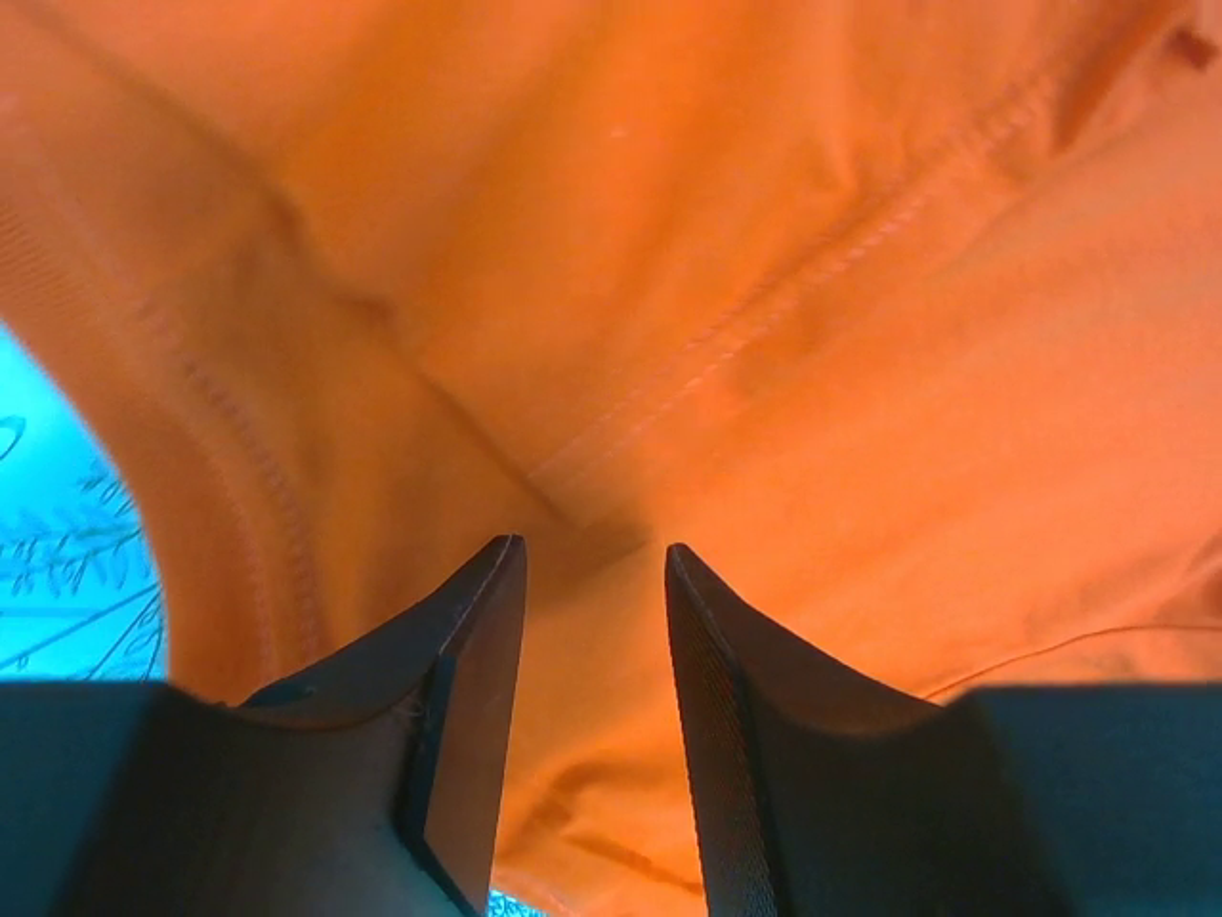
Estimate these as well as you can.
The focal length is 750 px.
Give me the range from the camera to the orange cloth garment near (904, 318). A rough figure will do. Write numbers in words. Fifteen centimetres
